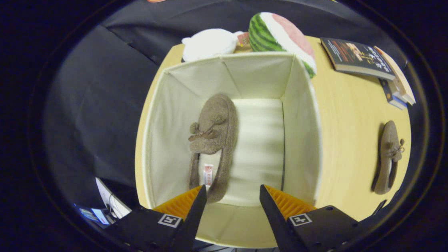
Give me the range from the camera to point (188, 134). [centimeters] 24.8 cm.
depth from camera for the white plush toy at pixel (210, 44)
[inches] 10.6 in.
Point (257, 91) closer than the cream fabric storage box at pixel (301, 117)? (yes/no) No.
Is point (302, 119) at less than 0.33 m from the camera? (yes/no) Yes.
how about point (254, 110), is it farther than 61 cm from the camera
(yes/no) No.
